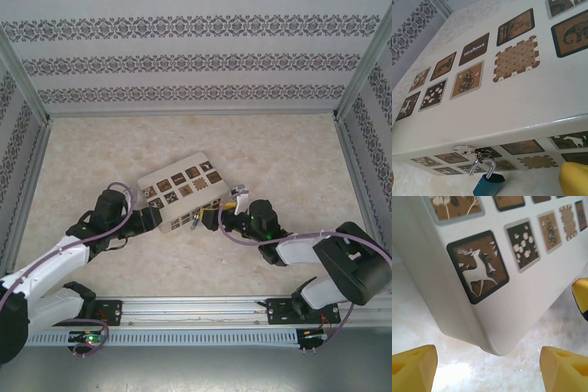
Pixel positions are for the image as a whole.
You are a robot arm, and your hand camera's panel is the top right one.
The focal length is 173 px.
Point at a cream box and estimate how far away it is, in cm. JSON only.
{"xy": [519, 96], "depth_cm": 11.6}
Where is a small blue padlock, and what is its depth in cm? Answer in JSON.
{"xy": [488, 186], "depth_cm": 16.2}
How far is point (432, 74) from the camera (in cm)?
23.6
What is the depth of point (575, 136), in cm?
10.4
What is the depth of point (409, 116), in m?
0.207
